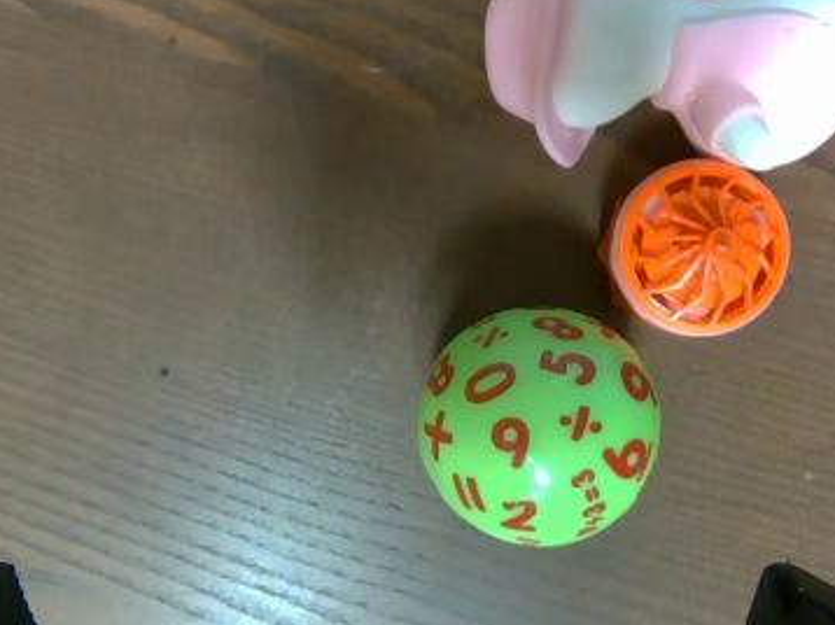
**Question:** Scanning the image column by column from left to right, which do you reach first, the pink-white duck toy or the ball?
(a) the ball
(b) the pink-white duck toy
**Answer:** (a)

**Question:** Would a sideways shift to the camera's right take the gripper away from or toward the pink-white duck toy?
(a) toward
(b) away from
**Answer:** (a)

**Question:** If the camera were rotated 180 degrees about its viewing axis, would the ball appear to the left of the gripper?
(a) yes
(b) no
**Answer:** (a)

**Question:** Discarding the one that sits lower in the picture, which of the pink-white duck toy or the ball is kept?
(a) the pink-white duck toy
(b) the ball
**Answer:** (a)

